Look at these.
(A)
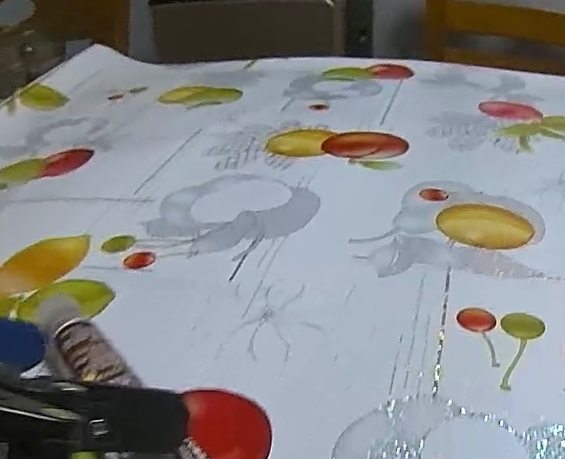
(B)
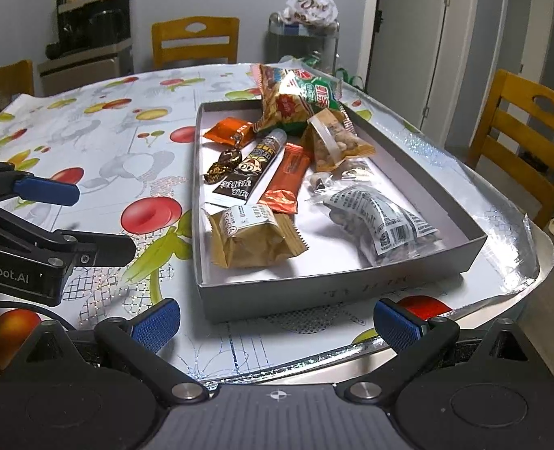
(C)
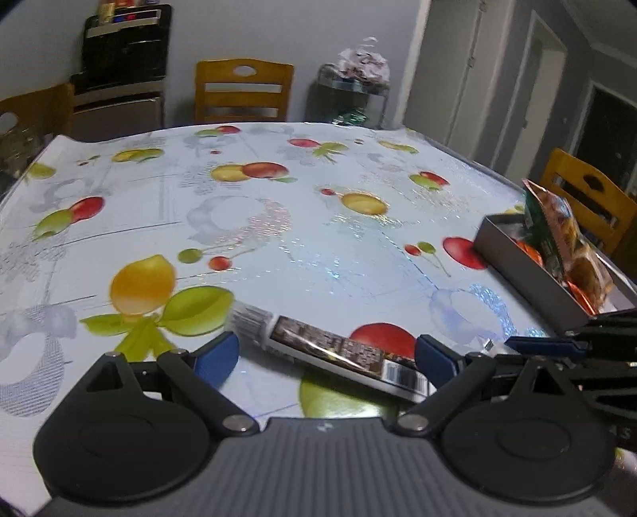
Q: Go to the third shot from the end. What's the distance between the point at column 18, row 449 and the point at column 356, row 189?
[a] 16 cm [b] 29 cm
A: b
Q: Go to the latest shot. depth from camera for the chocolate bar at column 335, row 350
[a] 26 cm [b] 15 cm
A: b
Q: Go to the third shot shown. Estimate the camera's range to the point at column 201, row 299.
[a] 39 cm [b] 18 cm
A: b
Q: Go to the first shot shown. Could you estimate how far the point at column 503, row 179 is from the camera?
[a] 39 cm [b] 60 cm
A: a
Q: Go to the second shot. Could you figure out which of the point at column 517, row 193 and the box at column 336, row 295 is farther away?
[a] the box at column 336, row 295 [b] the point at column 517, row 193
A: b
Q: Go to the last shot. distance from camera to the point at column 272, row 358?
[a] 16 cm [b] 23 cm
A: a
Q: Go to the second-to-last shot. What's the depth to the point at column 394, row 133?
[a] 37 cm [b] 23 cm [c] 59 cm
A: a
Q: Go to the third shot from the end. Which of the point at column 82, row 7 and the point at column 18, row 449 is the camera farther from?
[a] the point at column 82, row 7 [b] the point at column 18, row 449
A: a
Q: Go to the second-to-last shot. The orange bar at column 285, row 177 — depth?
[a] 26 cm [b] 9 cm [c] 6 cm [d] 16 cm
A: a
